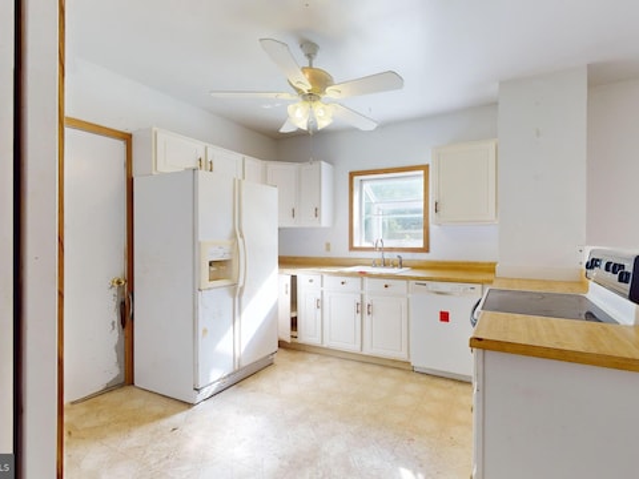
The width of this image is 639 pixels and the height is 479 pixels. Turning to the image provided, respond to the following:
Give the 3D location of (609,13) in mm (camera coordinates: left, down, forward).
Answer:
(-1663, -1296, 1603)

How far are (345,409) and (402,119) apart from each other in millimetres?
2857

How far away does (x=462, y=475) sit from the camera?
1.55 metres

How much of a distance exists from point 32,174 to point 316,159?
3.77 meters

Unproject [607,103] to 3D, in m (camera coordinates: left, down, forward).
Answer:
(-2.43, -1.15, 2.36)

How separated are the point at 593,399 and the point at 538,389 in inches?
5.8

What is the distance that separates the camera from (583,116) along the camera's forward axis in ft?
6.98

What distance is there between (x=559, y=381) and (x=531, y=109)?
2.24m

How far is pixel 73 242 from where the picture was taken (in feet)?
8.36

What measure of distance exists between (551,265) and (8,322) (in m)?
2.86

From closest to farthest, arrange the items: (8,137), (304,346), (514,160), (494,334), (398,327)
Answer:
(8,137)
(494,334)
(514,160)
(398,327)
(304,346)

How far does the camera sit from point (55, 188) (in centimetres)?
48

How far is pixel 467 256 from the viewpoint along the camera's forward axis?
307 cm

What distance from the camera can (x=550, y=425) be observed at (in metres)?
0.92

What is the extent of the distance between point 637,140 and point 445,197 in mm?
1576

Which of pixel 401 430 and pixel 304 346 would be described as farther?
pixel 304 346

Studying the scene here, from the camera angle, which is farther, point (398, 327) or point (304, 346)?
point (304, 346)

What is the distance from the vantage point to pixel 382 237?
12.1ft

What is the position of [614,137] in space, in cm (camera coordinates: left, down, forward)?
(-248, -86, 234)

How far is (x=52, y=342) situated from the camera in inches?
18.5

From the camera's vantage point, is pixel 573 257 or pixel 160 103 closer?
pixel 573 257

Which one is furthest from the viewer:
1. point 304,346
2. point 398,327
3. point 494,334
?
point 304,346

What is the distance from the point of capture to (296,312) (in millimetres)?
3590
